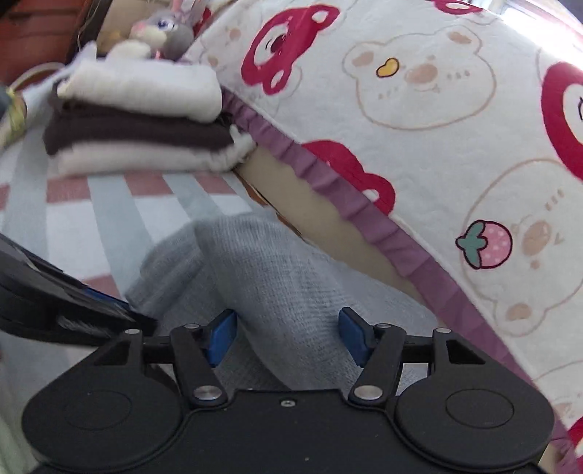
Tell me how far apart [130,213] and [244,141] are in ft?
0.886

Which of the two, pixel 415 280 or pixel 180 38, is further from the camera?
pixel 180 38

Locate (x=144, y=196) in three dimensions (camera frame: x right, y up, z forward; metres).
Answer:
(-0.194, 0.078, 0.331)

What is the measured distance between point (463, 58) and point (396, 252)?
0.299 m

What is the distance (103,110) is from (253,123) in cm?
28.3

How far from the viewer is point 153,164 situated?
0.380 m

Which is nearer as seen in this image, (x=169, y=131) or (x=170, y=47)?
(x=169, y=131)

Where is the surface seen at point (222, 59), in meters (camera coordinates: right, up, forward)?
(-0.152, 0.472, 0.524)

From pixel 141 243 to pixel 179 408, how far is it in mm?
268

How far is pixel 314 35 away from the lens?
37.1cm

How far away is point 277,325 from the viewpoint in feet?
0.357

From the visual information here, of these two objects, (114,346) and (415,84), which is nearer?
(114,346)

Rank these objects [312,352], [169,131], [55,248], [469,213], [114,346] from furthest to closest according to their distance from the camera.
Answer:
[169,131] > [469,213] > [55,248] > [312,352] > [114,346]

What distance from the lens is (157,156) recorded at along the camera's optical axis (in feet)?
1.238

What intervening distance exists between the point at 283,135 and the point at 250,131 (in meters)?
0.087

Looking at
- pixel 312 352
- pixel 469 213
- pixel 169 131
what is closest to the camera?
pixel 312 352

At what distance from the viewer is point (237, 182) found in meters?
0.486

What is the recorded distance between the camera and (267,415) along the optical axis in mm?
51

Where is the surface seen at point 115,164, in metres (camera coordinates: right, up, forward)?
(-0.255, 0.134, 0.334)

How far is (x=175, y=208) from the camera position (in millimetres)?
346

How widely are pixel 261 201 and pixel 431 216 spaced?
0.286 metres

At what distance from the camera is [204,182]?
0.434 metres

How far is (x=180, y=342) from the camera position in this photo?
0.080 metres
